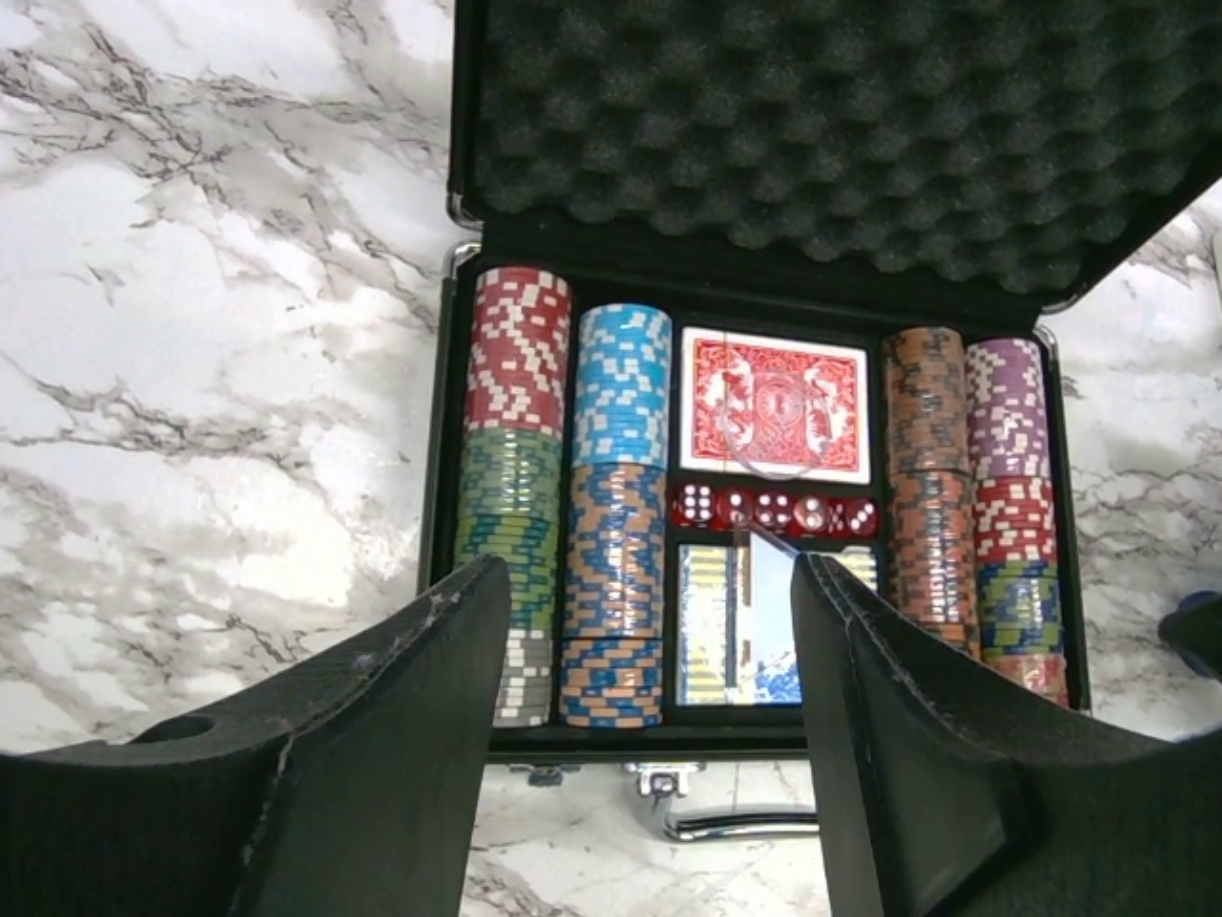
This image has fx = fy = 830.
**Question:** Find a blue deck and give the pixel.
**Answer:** (745, 621)

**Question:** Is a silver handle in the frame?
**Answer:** Yes.

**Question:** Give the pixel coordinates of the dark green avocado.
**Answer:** There isn't a dark green avocado in this view.

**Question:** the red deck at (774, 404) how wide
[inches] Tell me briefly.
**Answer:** Close to 3.5 in.

